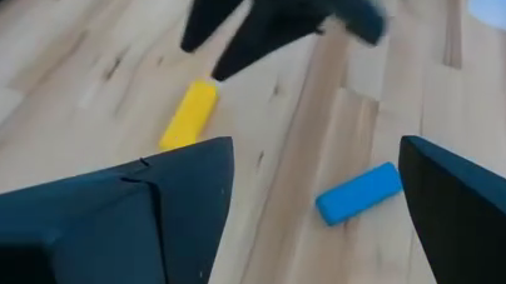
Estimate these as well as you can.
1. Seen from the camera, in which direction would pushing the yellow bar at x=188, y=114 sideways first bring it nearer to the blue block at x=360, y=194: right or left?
right
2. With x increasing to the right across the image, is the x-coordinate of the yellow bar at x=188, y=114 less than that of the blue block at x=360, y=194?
yes
